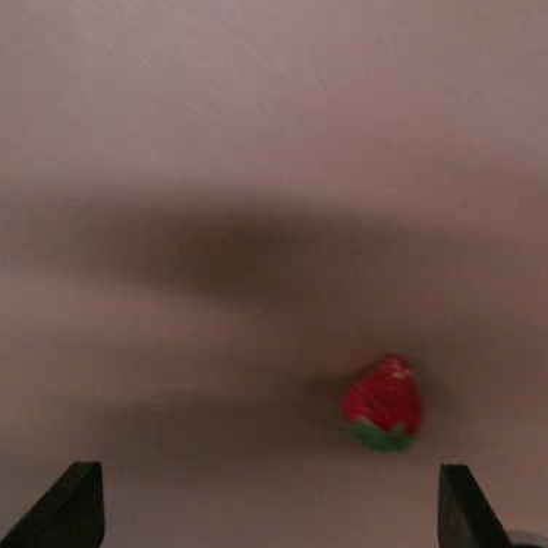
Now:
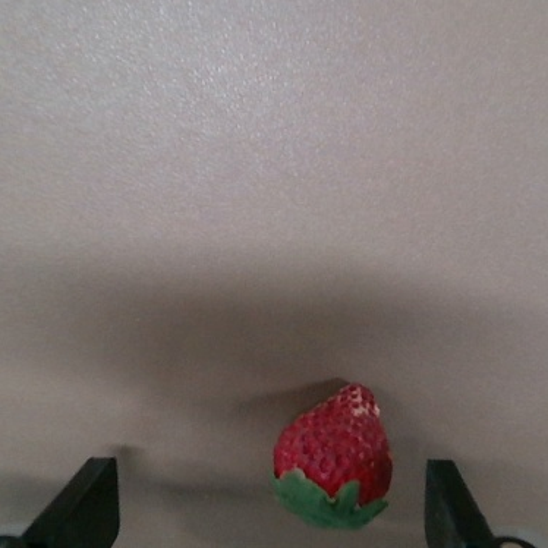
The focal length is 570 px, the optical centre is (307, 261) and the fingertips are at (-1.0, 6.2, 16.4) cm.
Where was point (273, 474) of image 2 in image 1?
[342, 416]
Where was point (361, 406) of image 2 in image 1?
[398, 371]
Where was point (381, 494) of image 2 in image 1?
[418, 427]
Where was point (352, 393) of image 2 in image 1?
[390, 361]
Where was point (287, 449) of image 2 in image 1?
[353, 403]
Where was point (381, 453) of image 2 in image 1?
[415, 401]
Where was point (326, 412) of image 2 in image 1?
[375, 377]
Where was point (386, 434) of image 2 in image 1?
[420, 386]
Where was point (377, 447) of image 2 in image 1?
[412, 397]
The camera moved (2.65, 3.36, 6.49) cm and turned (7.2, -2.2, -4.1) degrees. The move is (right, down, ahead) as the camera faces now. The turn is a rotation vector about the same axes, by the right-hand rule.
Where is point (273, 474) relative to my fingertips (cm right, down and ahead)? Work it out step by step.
Same point in image 1: (342, 416)
Lens distortion: small
With the camera's turn undone = (342, 416) rotated by (-7.2, 2.2, 4.1) degrees = (352, 500)
Shift in x = 352 − 273 = 79 px
Pixels from centre = 352 − 307 = 45 px
Depth = (focal length × move right − pixels from centre × move ahead) ÷ shift = (570 × 2.65 − 45 × 6.49) ÷ 79 = (1510.5 − 292.05) ÷ 79 = 1218.45 ÷ 79 = 15.4 cm
Right of the camera = (x − centre x) × depth ÷ focal length = (273 − 307) × 15.4 ÷ 570 = -0.9 cm
Down from the camera = (y − centre y) × depth ÷ focal length = (474 − 261) × 15.4 ÷ 570 = 5.8 cm
Offset = (right, down, depth) − fingertips = (-0.9, 5.8, 15.4) − (-1.0, 6.2, 16.4) = (0.1, -0.4, -1.0) cm
Is that point where the fingertips would close? yes
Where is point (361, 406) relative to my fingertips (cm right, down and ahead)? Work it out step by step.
Same point in image 1: (398, 371)
Lens distortion: small
With the camera's turn undone = (398, 371) rotated by (-7.2, 2.2, 4.1) degrees = (413, 456)
Shift in x = 413 − 361 = 52 px
Pixels from centre = 413 − 307 = 106 px
Depth = (focal length × move right − pixels from centre × move ahead) ÷ shift = (570 × 2.65 − 106 × 6.49) ÷ 52 = (1510.5 − 687.94) ÷ 52 = 822.56 ÷ 52 = 15.8 cm
Right of the camera = (x − centre x) × depth ÷ focal length = (361 − 307) × 15.8 ÷ 570 = 1.5 cm
Down from the camera = (y − centre y) × depth ÷ focal length = (406 − 261) × 15.8 ÷ 570 = 4.0 cm
Offset = (right, down, depth) − fingertips = (1.5, 4.0, 15.8) − (-1.0, 6.2, 16.4) = (2.5, -2.2, -0.6) cm
Is that point where the fingertips would close? no
